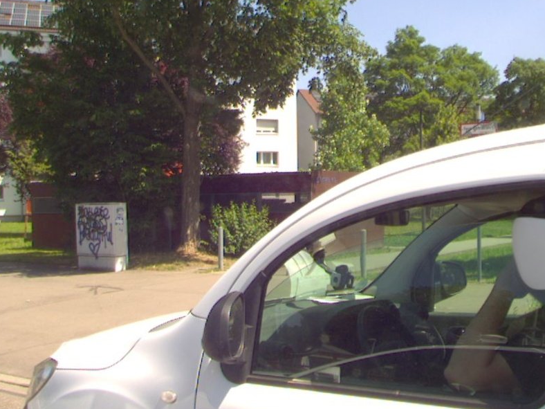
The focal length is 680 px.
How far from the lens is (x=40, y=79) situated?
15480 millimetres

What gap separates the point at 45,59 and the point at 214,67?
4.26 metres

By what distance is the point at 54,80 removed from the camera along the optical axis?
1620 cm

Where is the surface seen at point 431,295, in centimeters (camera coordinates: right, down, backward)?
(81, 45, -348)

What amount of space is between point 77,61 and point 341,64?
671 centimetres

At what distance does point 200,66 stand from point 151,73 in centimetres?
181

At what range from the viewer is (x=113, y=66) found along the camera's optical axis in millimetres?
17753

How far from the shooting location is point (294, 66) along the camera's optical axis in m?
17.0

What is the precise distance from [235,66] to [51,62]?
473 centimetres

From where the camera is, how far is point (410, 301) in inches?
131

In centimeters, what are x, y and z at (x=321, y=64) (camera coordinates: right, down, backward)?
(136, -377, -1911)

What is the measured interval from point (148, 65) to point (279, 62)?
4.45 meters

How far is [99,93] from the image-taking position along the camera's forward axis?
15559 mm

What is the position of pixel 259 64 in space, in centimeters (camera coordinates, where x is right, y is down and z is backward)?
(-30, -319, -1604)

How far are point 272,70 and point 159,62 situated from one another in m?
2.71

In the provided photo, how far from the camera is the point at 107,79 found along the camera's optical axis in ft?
51.5

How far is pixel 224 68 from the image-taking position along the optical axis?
1787 centimetres

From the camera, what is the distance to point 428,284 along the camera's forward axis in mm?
3353
